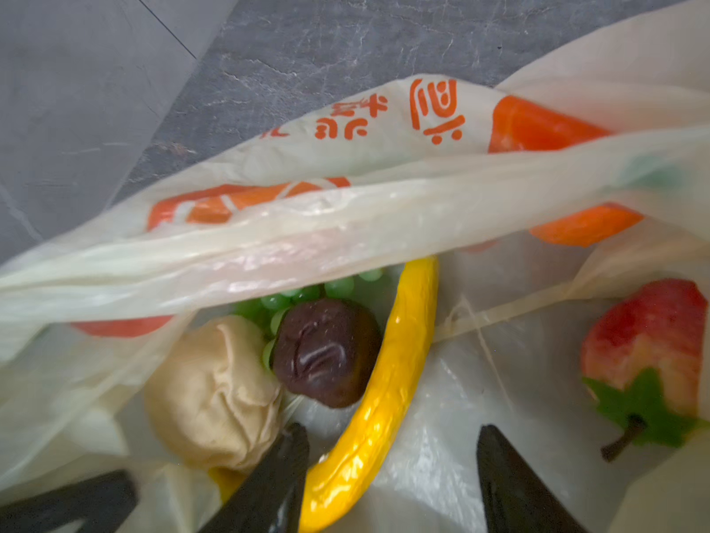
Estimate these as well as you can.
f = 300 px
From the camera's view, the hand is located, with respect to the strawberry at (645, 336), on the left.
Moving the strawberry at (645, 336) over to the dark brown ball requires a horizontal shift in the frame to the left.
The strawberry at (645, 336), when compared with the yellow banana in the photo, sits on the right.
